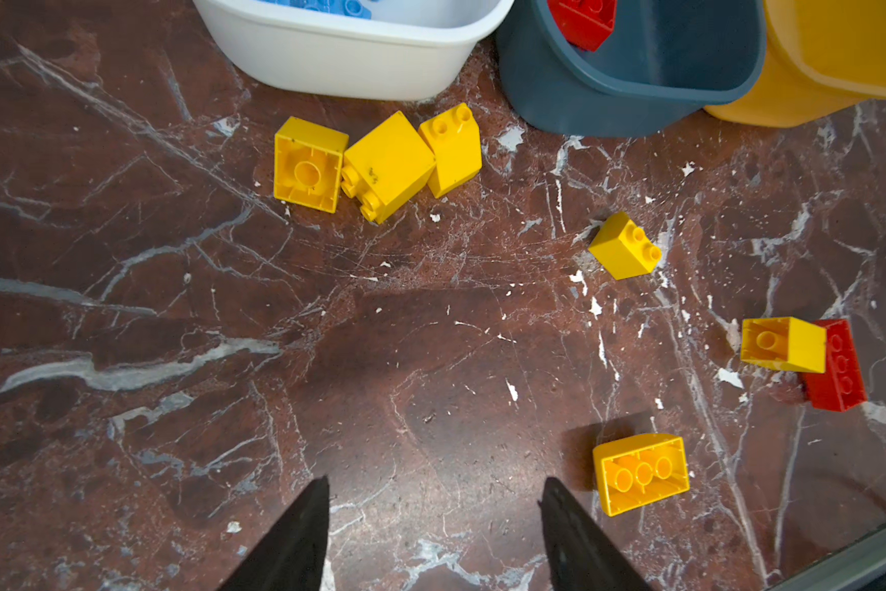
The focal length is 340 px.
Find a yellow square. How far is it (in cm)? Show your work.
Position in the image: (309, 147)
Opposite edges: (275, 158), (340, 170)
Span in pixels = sqrt((340 - 275)^2 + (170 - 158)^2) = 66 px
True span: about 3.2 cm
Distance = focal length * true span / span in pixels = 340 * 3.2 / 66 = 16.5 cm
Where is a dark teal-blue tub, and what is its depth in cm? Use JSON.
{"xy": [679, 58], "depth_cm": 25.3}
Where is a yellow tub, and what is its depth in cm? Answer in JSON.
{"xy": [838, 45], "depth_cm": 29.1}
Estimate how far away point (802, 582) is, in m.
0.273
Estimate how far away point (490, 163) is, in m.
0.226
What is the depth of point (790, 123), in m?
0.285
